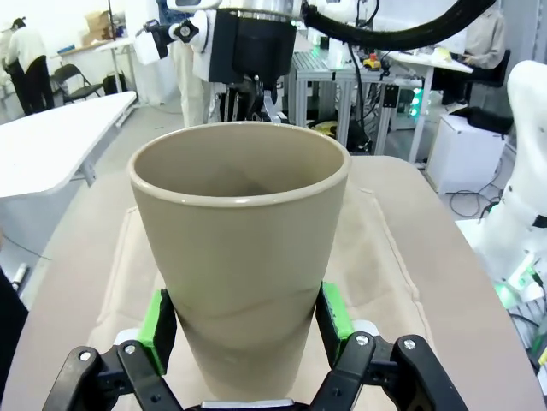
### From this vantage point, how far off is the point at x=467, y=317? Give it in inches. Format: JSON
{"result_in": 11.6}

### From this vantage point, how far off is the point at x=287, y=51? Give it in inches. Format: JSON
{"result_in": 9.3}

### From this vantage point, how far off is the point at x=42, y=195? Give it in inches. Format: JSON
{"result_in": 20.6}

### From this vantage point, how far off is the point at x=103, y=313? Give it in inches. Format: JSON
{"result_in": 12.1}

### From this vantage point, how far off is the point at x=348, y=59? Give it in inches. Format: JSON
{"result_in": 67.9}

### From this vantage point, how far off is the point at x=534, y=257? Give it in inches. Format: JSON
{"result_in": 16.6}

